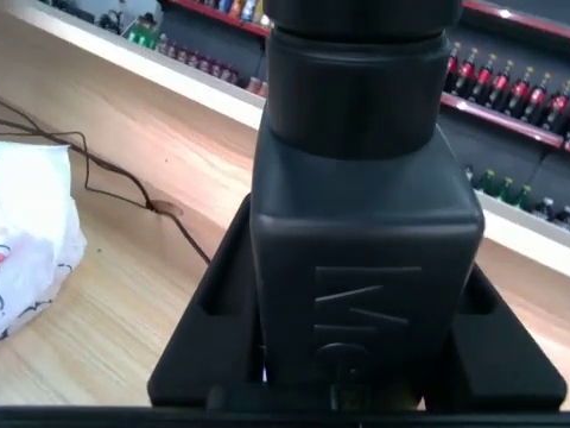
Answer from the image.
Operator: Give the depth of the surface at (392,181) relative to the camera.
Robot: 0.06m or so.
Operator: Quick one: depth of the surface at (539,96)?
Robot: Looks like 1.58m.
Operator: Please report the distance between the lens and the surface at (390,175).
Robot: It's 0.06m away.
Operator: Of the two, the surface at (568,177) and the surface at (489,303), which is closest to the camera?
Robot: The surface at (489,303) is nearer the lens.
